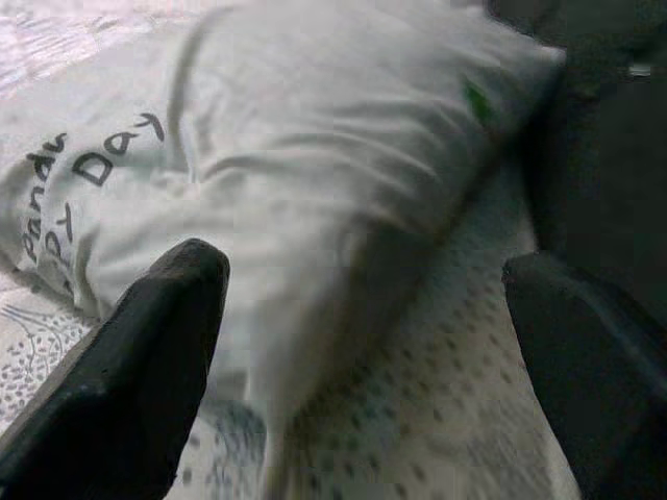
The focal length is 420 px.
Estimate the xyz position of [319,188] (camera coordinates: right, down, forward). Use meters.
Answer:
(-0.007, -0.029, 0.217)

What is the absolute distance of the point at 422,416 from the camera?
278mm

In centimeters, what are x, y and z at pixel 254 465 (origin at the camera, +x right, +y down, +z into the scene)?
(-4.6, 12.7, 24.7)

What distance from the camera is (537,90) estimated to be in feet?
1.498

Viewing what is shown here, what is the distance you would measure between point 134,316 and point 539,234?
428mm

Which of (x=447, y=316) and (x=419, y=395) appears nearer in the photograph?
(x=419, y=395)

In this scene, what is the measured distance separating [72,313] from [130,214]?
13.5cm

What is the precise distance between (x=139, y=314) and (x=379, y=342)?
26.2 cm

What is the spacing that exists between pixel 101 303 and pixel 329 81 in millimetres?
184

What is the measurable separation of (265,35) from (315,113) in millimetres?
103

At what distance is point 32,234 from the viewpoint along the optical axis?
0.262 meters

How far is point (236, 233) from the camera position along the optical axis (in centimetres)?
19.1

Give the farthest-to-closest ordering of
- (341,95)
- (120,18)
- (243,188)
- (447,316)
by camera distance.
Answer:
1. (120,18)
2. (447,316)
3. (341,95)
4. (243,188)

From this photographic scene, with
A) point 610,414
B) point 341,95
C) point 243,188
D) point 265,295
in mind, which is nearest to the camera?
point 610,414

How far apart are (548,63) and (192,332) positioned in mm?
517

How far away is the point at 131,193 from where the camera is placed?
0.735 ft

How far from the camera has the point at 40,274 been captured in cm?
27.5

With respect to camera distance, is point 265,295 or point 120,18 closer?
point 265,295

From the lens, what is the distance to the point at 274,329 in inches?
6.73

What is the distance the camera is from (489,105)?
1.196 feet

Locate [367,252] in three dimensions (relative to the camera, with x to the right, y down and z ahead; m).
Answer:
(0.017, 0.004, 0.219)

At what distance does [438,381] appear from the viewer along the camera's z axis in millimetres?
297

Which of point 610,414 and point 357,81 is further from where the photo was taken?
point 357,81
